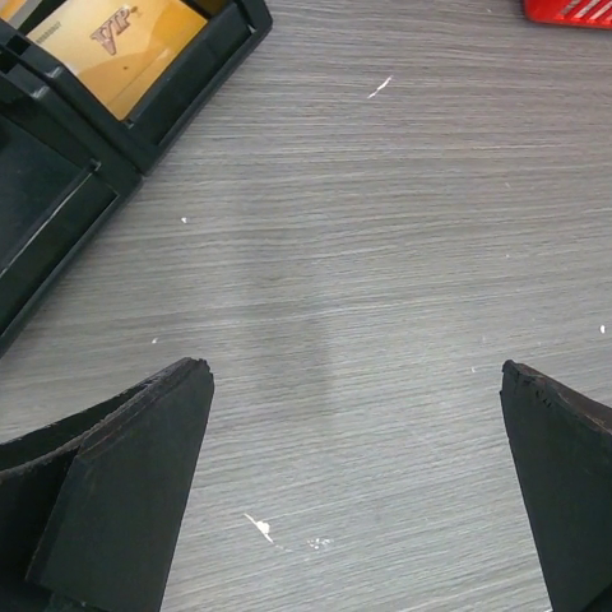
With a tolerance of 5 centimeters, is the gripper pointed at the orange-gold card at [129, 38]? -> No
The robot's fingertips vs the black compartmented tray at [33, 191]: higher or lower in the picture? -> Lower
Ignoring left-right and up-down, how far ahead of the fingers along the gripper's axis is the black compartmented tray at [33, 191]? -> ~14.2 centimeters
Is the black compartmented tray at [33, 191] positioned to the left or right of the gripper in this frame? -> Left
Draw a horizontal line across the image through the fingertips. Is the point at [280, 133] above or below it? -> Above
